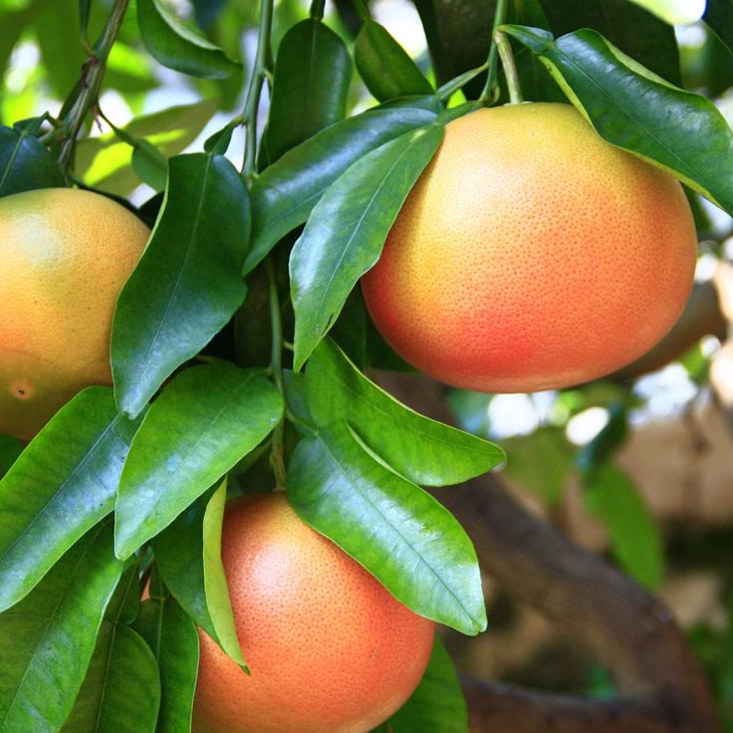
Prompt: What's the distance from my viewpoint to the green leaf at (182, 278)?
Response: Roughly 0.677 meters.

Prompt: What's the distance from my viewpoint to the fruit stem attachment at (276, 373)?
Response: Roughly 0.699 meters.

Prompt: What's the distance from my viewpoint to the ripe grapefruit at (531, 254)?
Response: Roughly 0.648 meters.

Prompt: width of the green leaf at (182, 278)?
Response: Roughly 0.041 meters.

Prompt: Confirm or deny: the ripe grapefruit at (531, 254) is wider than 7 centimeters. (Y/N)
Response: Y.

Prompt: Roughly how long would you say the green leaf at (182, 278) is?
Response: Roughly 0.101 meters.

